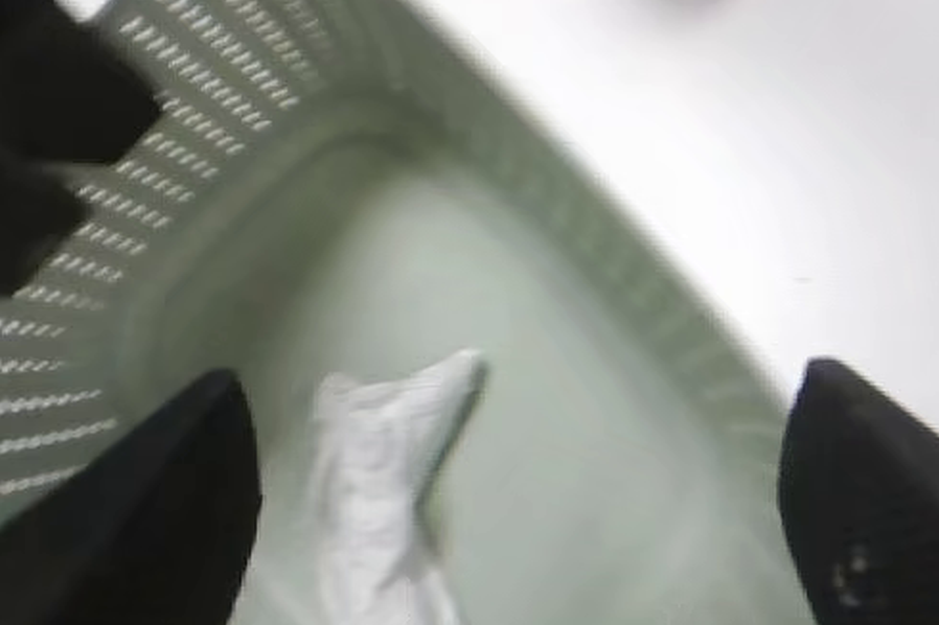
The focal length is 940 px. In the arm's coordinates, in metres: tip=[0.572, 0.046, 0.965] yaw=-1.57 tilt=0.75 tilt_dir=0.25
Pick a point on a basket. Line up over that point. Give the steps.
Basket: pixel (334, 202)
Going straight down, the gripper lands at: (649, 495)
Gap right in the picture ≈ -0.109 m
Gap up in the picture ≈ 0.105 m
Picture right, in the arm's axes = (cos(yaw), sin(yaw)) = (cos(-1.57), sin(-1.57)) = (0.001, -1.000)
Picture up, in the arm's axes = (-sin(yaw), cos(yaw)) = (1.000, 0.001)
Move = gap right · picture right + gap up · picture up = -0.109 · (0.001, -1.000) + 0.105 · (1.000, 0.001) = (0.105, 0.109) m
Target = tip + move = (0.572, 0.046) + (0.105, 0.109) = (0.677, 0.155) m
Distance to move = √(0.105² + 0.109²) = 0.151 m
Lined up already (within 0.02 m)? 0.151 ≥ 0.02, so no
